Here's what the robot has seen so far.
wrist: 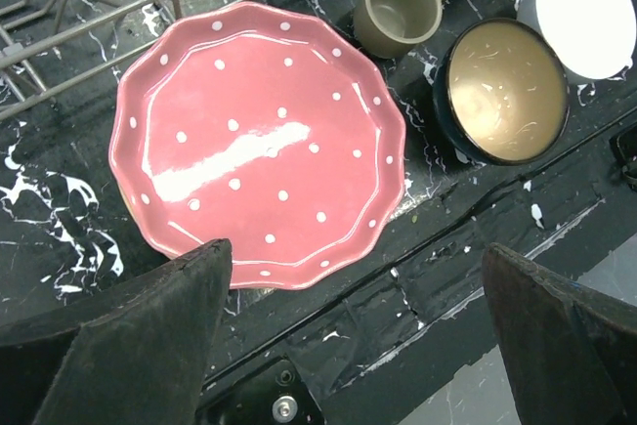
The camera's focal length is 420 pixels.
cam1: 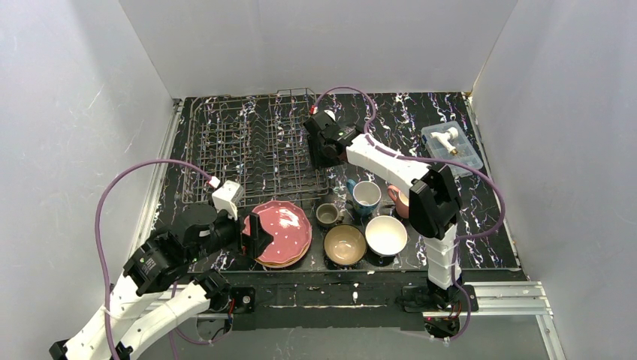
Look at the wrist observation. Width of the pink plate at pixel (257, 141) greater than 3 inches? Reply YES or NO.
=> YES
